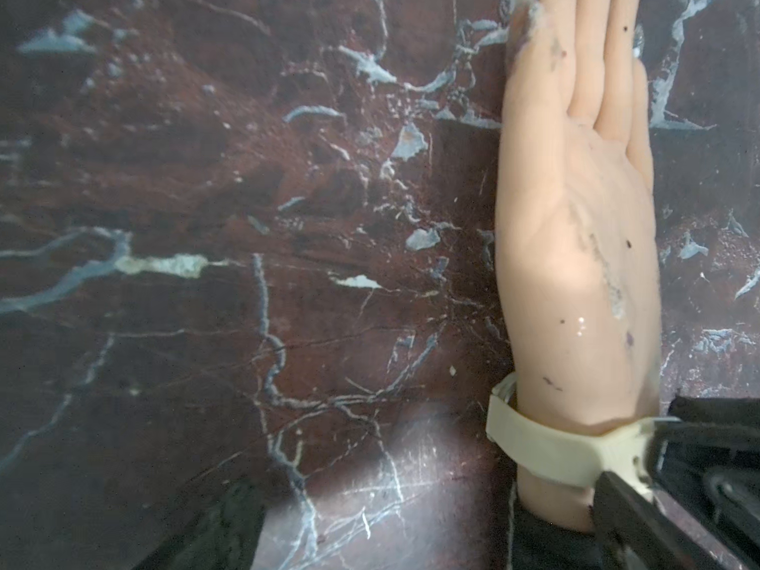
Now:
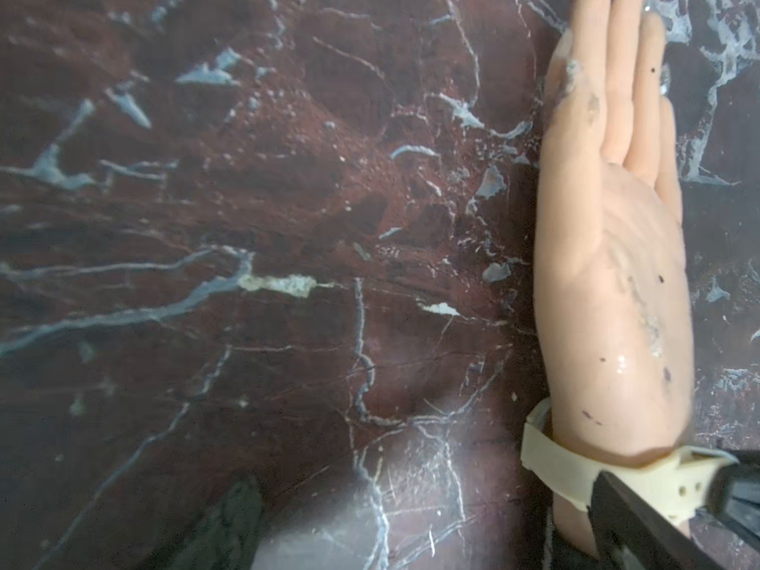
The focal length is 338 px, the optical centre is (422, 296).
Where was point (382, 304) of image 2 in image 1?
[287, 280]
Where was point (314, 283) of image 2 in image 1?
[205, 262]
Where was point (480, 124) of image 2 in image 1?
[391, 77]
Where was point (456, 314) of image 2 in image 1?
[377, 286]
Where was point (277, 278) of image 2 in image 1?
[161, 259]
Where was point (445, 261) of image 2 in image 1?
[360, 230]
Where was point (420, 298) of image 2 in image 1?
[332, 272]
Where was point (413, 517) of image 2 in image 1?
[342, 500]
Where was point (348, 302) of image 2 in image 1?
[247, 280]
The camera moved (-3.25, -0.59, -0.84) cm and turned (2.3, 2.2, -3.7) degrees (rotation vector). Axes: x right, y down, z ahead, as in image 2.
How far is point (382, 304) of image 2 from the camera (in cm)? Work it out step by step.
Match in image 1: (287, 280)
Lens distortion: small
Without the rotation = (287, 280) rotated by (-2.3, -2.2, 3.7) degrees = (273, 284)
Shift in x = 273 - 382 = -109 px
Pixels from centre = 273 - 422 = -149 px
Depth = (focal length × move right - pixels from centre × move ahead) / shift = (338 × (-3.25) - (-149) × (-0.84)) / (-109) = (-1098.5 - 125.16) / (-109) = -1223.66 / (-109) = 11.2 cm
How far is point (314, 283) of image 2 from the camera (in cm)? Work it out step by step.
Match in image 1: (205, 262)
Lens distortion: small
Without the rotation = (205, 262) rotated by (-2.3, -2.2, 3.7) degrees = (189, 260)
Shift in x = 189 - 314 = -125 px
Pixels from centre = 189 - 422 = -233 px
Depth = (focal length × move right - pixels from centre × move ahead) / shift = (338 × (-3.25) - (-233) × (-0.84)) / (-125) = (-1098.5 - 195.72) / (-125) = -1294.22 / (-125) = 10.4 cm
